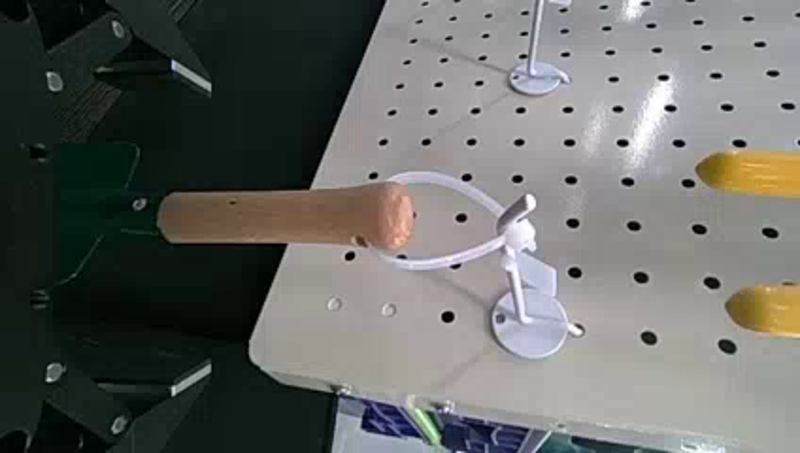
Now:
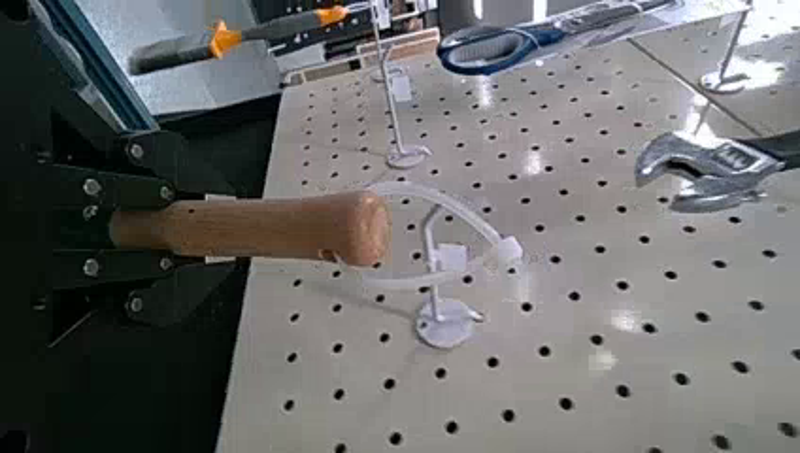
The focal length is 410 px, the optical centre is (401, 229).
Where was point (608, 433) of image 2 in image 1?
[652, 165]
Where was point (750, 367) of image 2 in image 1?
out of view
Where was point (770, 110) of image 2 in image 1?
out of view
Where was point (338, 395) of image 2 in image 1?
[432, 114]
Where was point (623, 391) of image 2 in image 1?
[679, 145]
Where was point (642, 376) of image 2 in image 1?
[702, 137]
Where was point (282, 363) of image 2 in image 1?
[391, 88]
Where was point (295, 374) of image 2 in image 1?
[400, 96]
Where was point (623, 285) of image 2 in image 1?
[717, 78]
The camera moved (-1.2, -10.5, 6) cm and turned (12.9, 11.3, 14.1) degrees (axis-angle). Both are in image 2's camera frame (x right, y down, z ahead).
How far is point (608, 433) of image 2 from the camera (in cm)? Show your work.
Same point in image 1: (652, 165)
Lens distortion: small
Corrected for the turn = (652, 165) rotated by (-12.9, -11.3, -14.1) degrees = (539, 215)
Disparity in y = 215 − 433 = -218 px
Pixels from centre = 215 − 229 = -14 px
Depth = (focal length × move down − pixels from centre × move ahead) ÷ disparity = (410 × (-10.5) − (-14) × 6) ÷ (-218) = (-4305 − (-84)) ÷ (-218) = -4221 ÷ (-218) = 19.4 cm
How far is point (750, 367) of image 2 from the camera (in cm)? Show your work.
Same point in image 1: out of view, so can't triangulate
Estimated depth ≈ 19.7 cm
